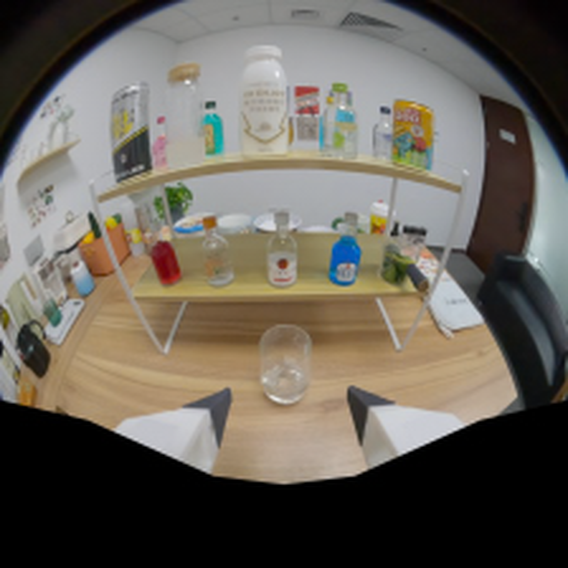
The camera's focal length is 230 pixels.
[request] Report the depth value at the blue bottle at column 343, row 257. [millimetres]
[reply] 278
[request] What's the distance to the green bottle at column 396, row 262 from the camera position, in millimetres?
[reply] 278
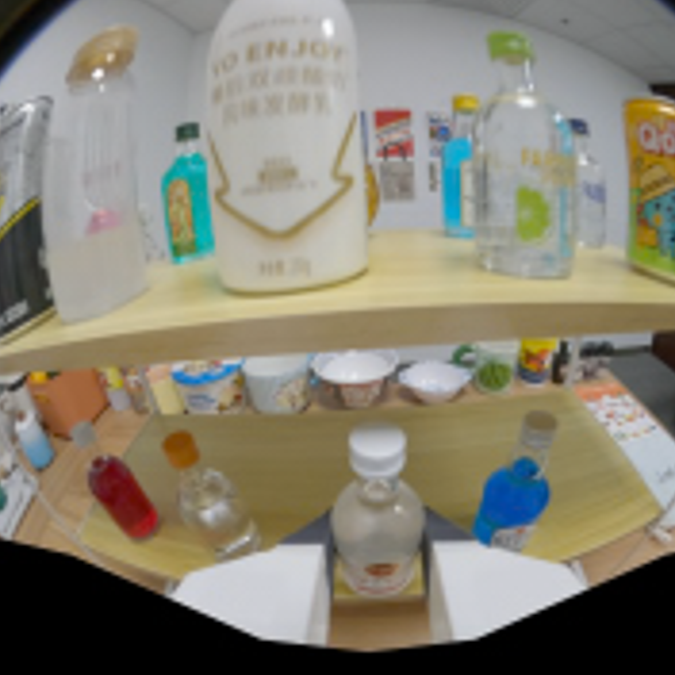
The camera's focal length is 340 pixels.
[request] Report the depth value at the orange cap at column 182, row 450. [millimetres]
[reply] 146
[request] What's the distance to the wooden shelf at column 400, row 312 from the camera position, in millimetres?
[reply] 80
